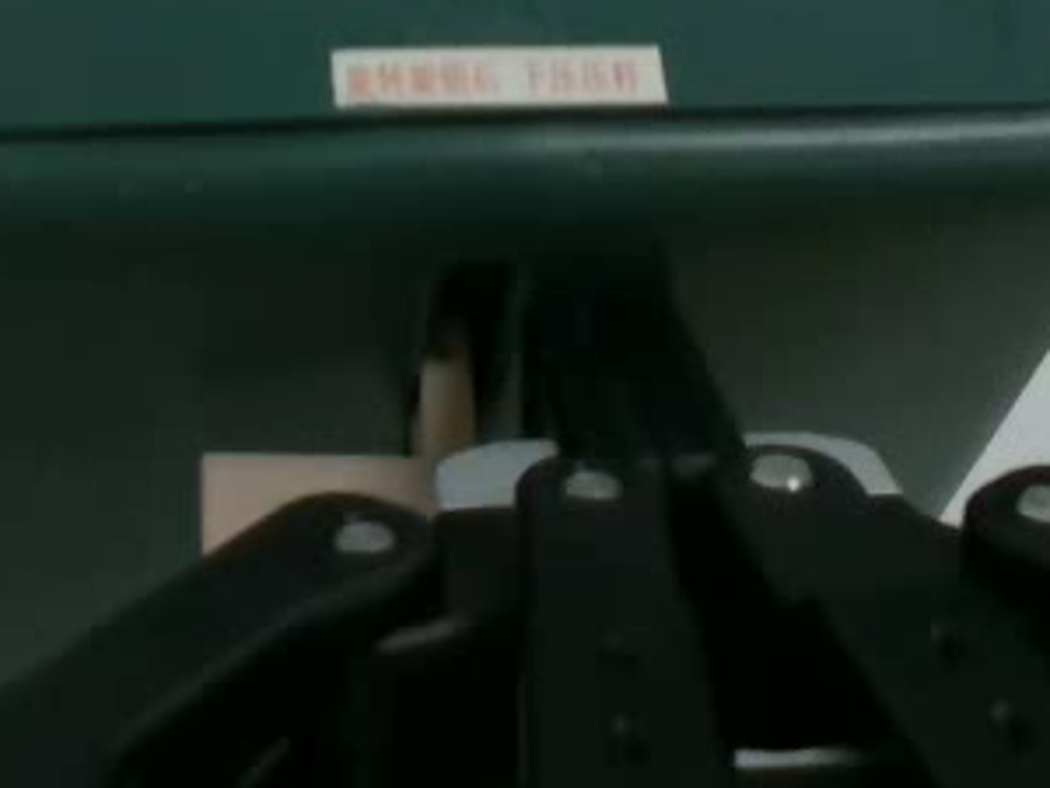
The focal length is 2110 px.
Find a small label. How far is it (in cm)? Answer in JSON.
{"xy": [498, 78], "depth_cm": 19.7}
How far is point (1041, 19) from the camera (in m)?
0.204
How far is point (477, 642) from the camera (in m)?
0.143
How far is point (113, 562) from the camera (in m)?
0.251
